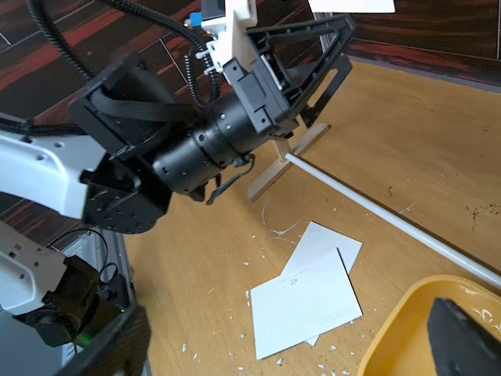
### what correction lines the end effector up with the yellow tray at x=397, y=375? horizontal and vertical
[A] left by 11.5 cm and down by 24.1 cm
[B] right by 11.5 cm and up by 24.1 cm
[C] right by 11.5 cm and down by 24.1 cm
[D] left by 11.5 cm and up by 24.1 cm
[C] right by 11.5 cm and down by 24.1 cm

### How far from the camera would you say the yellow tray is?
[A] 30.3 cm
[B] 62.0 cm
[A] 30.3 cm

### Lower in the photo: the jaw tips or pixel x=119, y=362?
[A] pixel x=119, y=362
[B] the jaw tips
[A] pixel x=119, y=362

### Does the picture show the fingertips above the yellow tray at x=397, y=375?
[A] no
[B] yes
[B] yes

